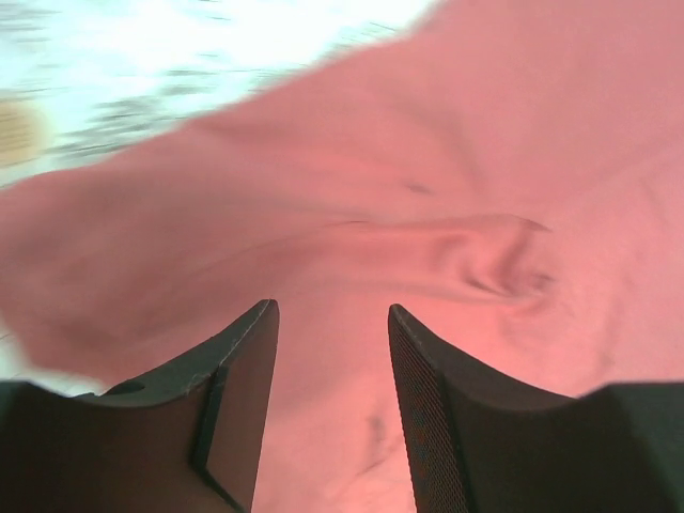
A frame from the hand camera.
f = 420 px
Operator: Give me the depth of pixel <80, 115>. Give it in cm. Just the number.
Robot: 17.6
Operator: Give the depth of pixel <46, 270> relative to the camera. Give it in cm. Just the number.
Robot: 18.7
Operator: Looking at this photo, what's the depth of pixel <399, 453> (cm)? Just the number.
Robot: 25.6
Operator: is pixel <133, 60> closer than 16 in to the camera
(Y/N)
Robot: Y
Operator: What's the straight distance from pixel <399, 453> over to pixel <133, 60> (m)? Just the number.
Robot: 0.251
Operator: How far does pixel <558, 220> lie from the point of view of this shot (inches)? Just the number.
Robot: 8.9
